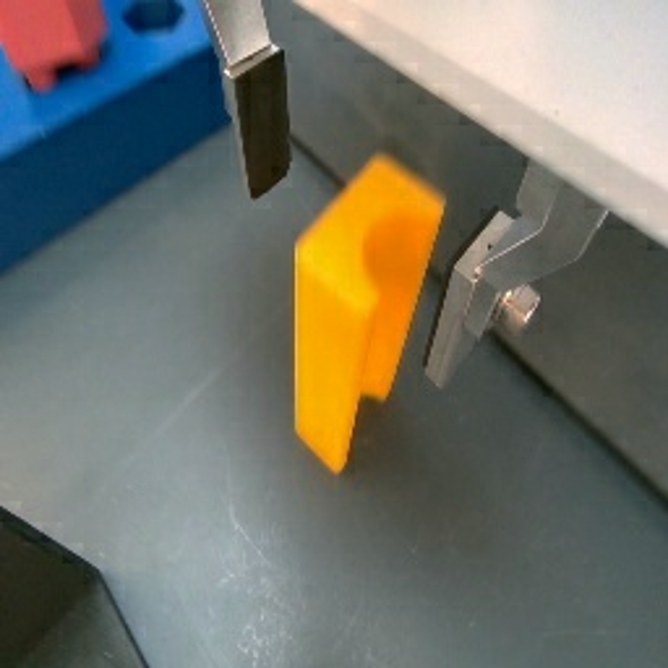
Operator: I need to know: is the spot at pixel (486, 538) over 100 millimetres from the camera?
Robot: Yes
Operator: Is the spot at pixel (442, 110) more than 96 millimetres from where the picture was taken?
Robot: Yes
Operator: Depth estimate for the spot at pixel (374, 275), please. Roughly is fine.
Robot: It's roughly 155 millimetres from the lens.
Operator: How far away does the spot at pixel (408, 570) sit from the point where this was shot? Roughly is fine.
Robot: 182 millimetres from the camera.
Operator: I need to know: is the spot at pixel (202, 27) over 130 millimetres from the camera?
Robot: Yes
